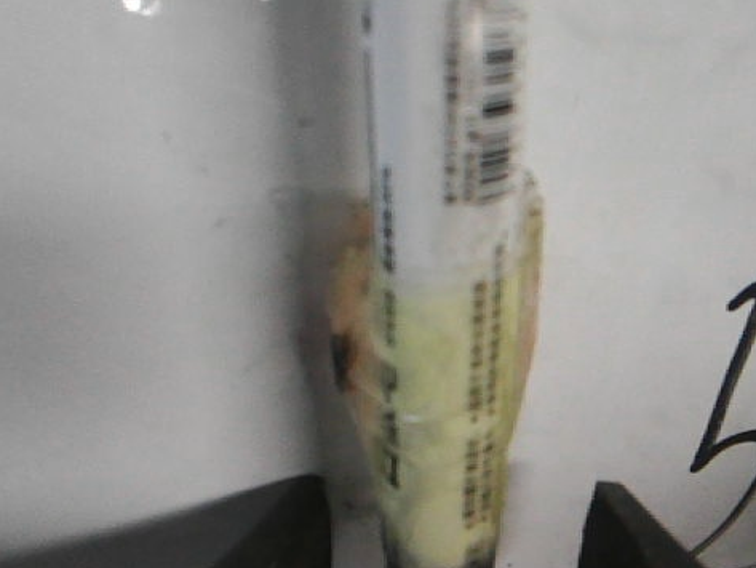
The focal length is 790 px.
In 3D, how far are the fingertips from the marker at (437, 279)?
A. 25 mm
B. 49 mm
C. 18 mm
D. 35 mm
B
